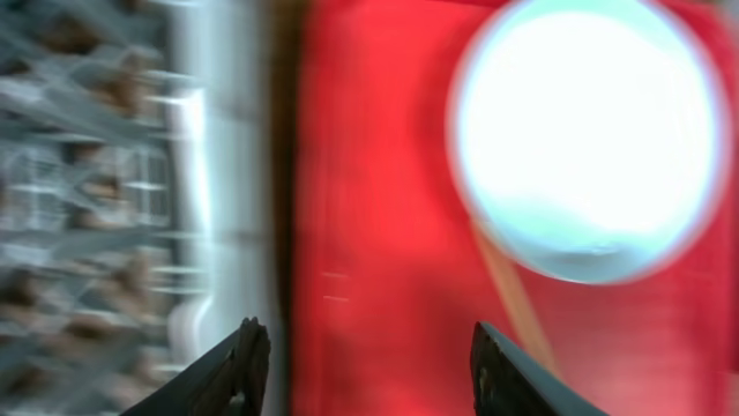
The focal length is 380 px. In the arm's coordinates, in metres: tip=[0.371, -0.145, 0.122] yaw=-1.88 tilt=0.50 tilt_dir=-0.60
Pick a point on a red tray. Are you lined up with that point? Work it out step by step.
Red tray: at (396, 294)
Where the gripper would land: (333, 270)
Error right in the image ≈ 0.038 m
Error up in the image ≈ -0.015 m
Image right, in the arm's axes = (cos(yaw), sin(yaw)) = (cos(-1.88), sin(-1.88)) = (-0.304, -0.953)
Image up, in the arm's axes = (-sin(yaw), cos(yaw)) = (0.953, -0.304)
Move = error right * image right + error up * image up = 0.038 * (-0.304, -0.953) + (-0.015) * (0.953, -0.304) = (-0.026, -0.032) m
Goal = tip + move = (0.371, -0.145) + (-0.026, -0.032) = (0.345, -0.177) m
Distance to move = sqrt((-0.026)^2 + (-0.032)^2) = 0.041 m
Lined up (within 0.02 m)? 0.041 >= 0.02, so no
